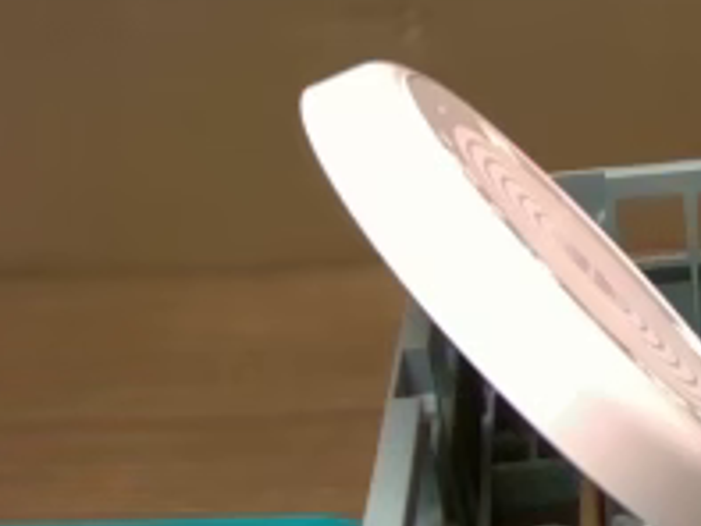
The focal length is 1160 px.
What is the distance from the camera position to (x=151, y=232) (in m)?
0.695

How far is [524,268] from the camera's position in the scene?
24.9 cm

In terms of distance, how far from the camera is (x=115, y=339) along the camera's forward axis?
0.627 metres

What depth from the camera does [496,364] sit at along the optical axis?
24.3 centimetres

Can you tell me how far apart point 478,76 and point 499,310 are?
1.233 ft

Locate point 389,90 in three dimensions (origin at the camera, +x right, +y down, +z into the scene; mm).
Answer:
(11, -42, 285)

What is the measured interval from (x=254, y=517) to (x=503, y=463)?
101 mm

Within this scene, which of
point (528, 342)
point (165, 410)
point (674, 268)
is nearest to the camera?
point (528, 342)

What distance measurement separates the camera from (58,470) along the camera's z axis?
51.5 cm

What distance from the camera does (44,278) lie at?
0.723 metres

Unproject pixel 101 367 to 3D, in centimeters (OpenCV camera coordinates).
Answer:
(-11.7, 5.2, 59.9)

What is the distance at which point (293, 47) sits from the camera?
62.4cm

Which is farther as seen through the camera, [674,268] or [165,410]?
[165,410]

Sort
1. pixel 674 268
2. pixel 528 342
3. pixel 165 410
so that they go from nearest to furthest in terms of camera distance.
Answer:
1. pixel 528 342
2. pixel 674 268
3. pixel 165 410

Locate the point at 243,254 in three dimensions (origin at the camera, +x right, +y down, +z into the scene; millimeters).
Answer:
(-56, -5, 684)

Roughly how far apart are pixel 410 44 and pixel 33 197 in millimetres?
241

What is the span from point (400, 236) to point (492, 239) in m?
0.020

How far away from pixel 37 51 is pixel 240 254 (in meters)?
0.150

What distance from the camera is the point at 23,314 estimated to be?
0.677 m

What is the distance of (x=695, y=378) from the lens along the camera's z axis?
0.309 meters
